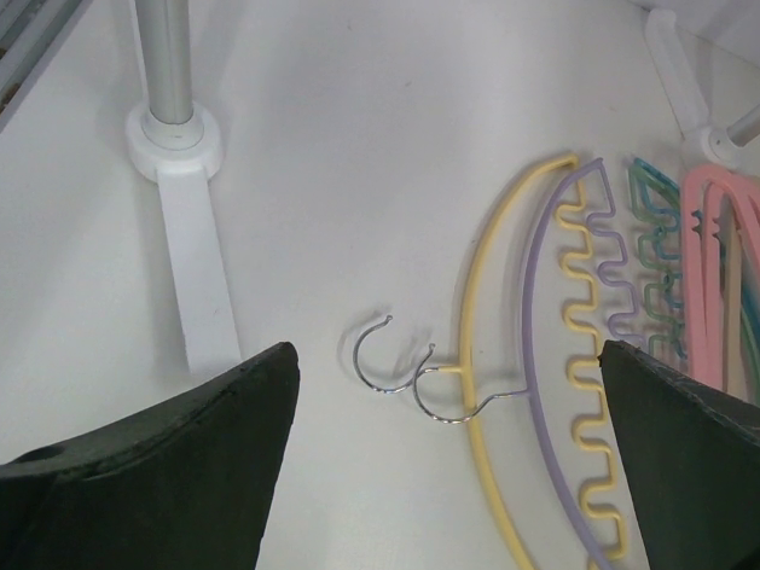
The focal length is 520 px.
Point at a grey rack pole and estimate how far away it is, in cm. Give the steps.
Pixel: (173, 98)
Edge pixels: (144, 62), (190, 60)
Apparent size = √((190 - 144)² + (62 - 60)²) = 46 px
Actual size ≈ 2.7 cm
Depth = focal length × actual size / apparent size = 520 × 2.7 / 46 = 30.5 cm
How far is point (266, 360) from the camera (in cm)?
12.6
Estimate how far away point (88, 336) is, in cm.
31.2
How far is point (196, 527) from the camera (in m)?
0.09
